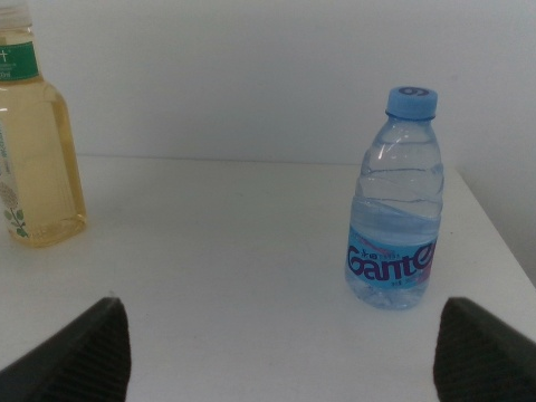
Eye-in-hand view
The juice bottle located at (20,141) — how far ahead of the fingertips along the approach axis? Approx. 29.4 cm.
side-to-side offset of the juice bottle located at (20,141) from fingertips Left by 19.5 cm.
